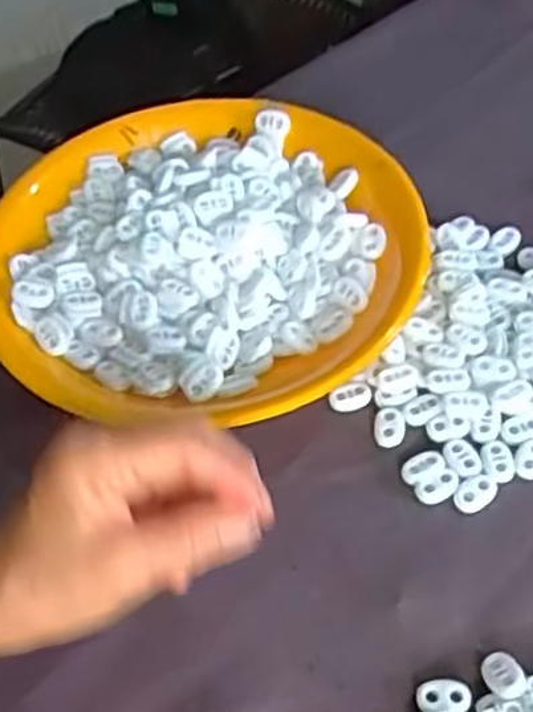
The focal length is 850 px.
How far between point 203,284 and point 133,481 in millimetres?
180

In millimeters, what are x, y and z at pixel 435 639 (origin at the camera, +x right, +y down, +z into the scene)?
(74, 125, 363)

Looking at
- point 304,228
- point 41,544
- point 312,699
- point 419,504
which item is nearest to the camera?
point 41,544

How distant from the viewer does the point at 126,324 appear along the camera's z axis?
1.497 feet

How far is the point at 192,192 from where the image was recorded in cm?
50.0

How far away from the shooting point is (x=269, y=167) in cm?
52.8

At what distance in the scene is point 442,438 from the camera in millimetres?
426

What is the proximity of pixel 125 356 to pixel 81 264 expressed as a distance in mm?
65

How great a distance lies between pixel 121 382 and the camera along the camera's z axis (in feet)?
1.443

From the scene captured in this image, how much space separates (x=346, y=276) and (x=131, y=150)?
16.9 cm

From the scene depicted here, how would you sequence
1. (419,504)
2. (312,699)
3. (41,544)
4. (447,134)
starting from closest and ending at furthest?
(41,544) < (312,699) < (419,504) < (447,134)

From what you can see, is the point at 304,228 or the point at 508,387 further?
the point at 304,228

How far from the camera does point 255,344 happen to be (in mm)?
458

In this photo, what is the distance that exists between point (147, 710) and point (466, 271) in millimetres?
294

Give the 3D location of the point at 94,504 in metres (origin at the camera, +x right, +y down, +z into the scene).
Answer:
(-0.062, 0.053, 0.304)

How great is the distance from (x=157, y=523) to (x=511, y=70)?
0.456 metres

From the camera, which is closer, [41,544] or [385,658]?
[41,544]

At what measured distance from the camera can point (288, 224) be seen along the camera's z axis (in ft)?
1.641

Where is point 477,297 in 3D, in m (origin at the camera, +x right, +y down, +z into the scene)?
(0.117, -0.032, 0.472)

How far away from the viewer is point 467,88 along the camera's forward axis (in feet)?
2.020

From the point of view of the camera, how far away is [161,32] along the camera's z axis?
40.45 inches

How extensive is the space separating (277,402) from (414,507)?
84mm

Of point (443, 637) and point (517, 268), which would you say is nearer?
point (443, 637)
